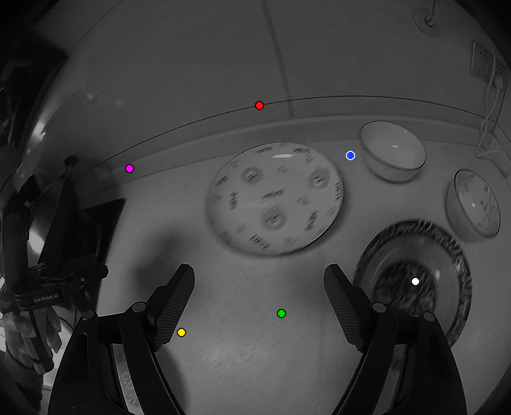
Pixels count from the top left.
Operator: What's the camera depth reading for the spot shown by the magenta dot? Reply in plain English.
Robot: 418 millimetres, roughly.
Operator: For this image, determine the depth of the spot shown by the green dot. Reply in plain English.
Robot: 191 millimetres, roughly.
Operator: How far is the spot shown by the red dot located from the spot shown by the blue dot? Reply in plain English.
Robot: They're about 175 millimetres apart.
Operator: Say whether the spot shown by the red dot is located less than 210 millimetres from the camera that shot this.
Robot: No.
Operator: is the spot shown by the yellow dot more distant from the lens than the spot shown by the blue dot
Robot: No.
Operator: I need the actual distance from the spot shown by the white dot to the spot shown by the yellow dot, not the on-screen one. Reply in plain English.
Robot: About 289 millimetres, straight-line.
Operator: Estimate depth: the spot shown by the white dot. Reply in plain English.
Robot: Around 156 millimetres.
